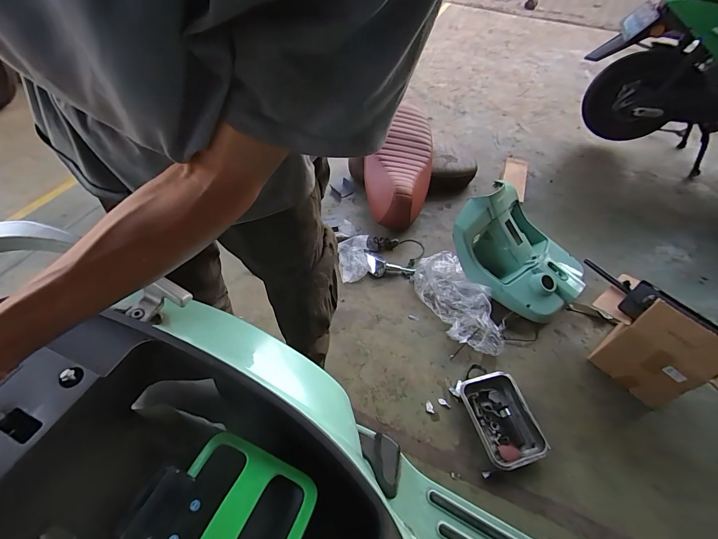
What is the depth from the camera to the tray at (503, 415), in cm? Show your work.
Edge pixels: (480, 375), (526, 465)
True size across the view ≈ 30.8 cm
Apparent size = √((526 − 480)² + (465 − 375)²) = 101 px
Focal length ≈ 350 px
Distance = focal length × true size ÷ apparent size = 350 × 30.8 ÷ 101 = 106.7 cm
